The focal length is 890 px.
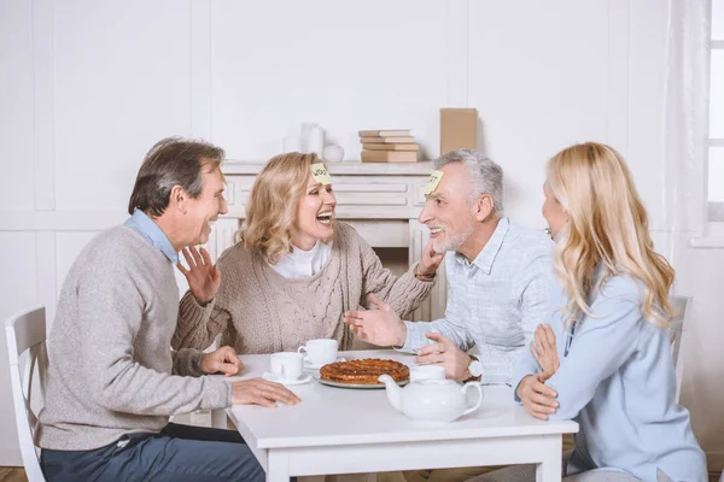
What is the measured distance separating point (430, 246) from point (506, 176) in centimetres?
142

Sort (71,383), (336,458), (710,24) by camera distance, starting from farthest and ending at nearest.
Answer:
1. (710,24)
2. (71,383)
3. (336,458)

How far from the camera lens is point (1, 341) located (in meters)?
4.14

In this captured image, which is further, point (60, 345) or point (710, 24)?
point (710, 24)

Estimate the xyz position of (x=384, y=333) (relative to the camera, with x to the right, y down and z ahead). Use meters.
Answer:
(0.07, 0.28, 2.66)

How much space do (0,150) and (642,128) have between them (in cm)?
302

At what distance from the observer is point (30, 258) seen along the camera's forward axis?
4090 millimetres

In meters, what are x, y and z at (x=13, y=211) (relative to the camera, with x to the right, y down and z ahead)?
(-1.59, -0.14, 4.06)

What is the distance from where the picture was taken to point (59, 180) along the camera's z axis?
410cm

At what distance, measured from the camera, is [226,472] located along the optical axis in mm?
2090

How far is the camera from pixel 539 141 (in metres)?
4.26

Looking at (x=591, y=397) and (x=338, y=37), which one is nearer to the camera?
(x=591, y=397)

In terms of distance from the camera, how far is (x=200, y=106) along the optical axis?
4.13m

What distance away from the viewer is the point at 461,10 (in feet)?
13.8

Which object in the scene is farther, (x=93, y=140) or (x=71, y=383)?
(x=93, y=140)

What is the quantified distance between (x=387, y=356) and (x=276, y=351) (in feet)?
1.36

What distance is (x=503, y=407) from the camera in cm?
200

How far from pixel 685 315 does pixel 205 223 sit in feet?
4.76

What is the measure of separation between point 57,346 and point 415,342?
1.07 meters

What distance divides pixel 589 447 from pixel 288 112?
2544mm

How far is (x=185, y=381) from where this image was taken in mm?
2016

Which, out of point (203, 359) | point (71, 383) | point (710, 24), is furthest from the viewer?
point (710, 24)

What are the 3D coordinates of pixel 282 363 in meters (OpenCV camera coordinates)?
(-0.20, 0.31, 2.23)
